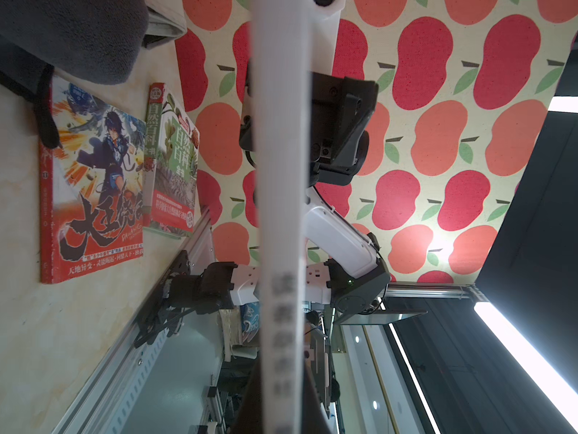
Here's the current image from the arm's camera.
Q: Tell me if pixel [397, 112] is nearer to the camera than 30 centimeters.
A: No.
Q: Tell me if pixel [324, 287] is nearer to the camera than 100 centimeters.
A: Yes.
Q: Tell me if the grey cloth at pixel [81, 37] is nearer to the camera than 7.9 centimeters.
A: No.
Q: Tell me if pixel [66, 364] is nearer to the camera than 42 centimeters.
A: Yes.
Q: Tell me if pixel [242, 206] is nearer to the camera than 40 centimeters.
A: No.
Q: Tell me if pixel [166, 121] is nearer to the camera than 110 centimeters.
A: Yes.
